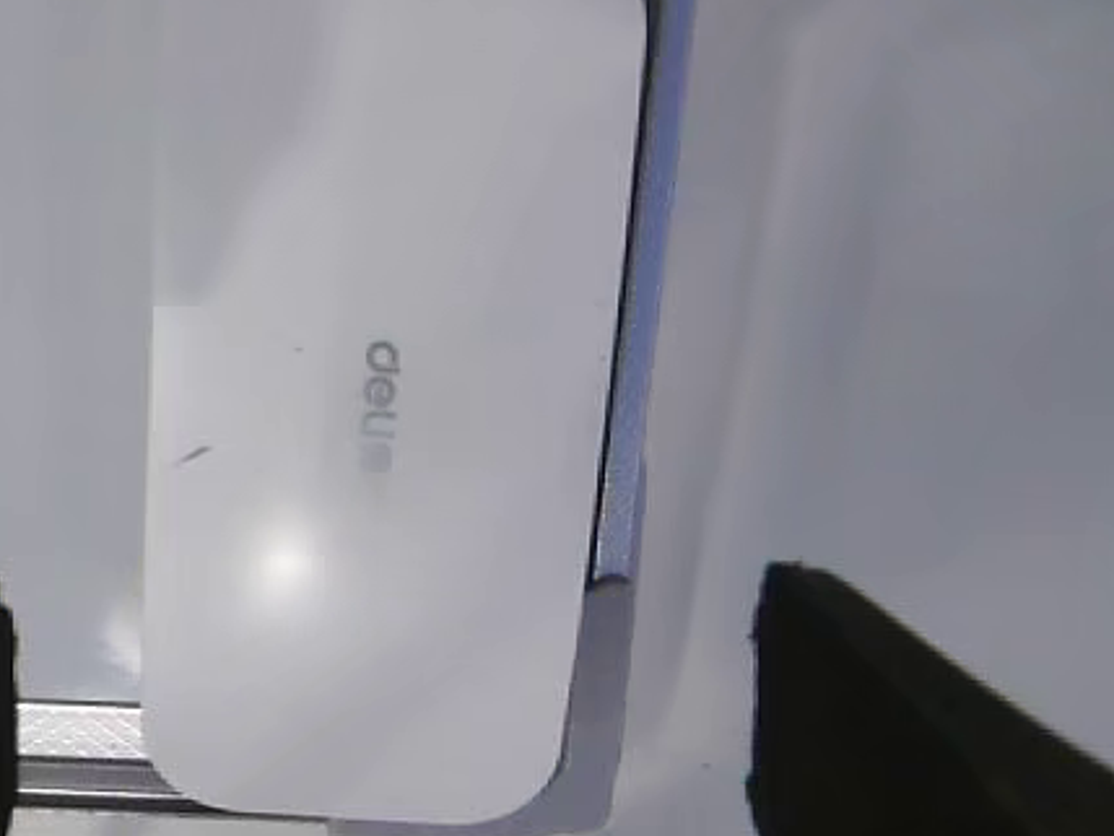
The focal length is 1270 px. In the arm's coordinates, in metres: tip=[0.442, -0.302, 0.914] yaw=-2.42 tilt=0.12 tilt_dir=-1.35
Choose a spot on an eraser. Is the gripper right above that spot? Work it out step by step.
Eraser: pixel (388, 328)
Going straight down, the gripper lands at: (350, 446)
Error right in the picture ≈ 0.005 m
Error up in the picture ≈ 0.017 m
Picture right, in the arm's axes = (cos(yaw), sin(yaw)) = (cos(-2.42), sin(-2.42)) = (-0.751, -0.661)
Picture up, in the arm's axes = (-sin(yaw), cos(yaw)) = (0.661, -0.751)
Move = error right × picture right + error up × picture up = 0.005 × (-0.751, -0.661) + 0.017 × (0.661, -0.751) = (0.007, -0.016) m
Target = tip + move = (0.442, -0.302) + (0.007, -0.016) = (0.449, -0.318) m
Length of the move = √(0.007² + (-0.016)²) = 0.017 m
Lined up (within 0.02 m)? 0.017 < 0.02, so yes
